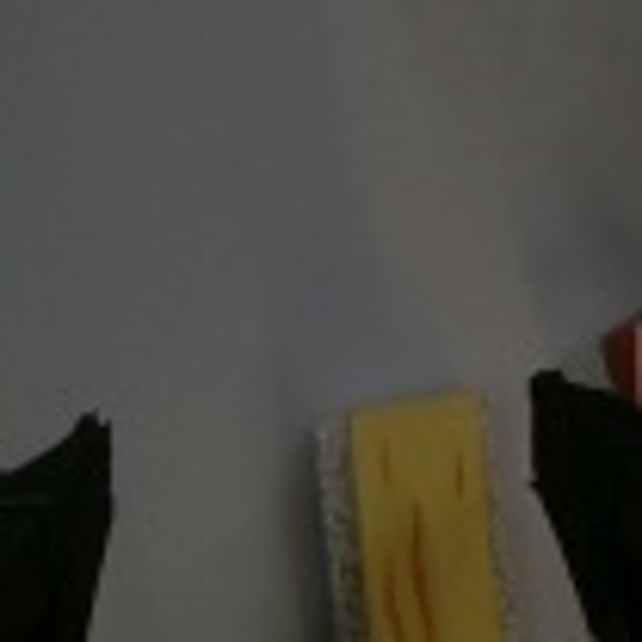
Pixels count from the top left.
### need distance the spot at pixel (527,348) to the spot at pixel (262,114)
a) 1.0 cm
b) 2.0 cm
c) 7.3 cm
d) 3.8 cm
c

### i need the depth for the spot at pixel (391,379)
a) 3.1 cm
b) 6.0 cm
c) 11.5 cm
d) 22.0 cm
d

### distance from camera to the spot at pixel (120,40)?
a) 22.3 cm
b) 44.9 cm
a

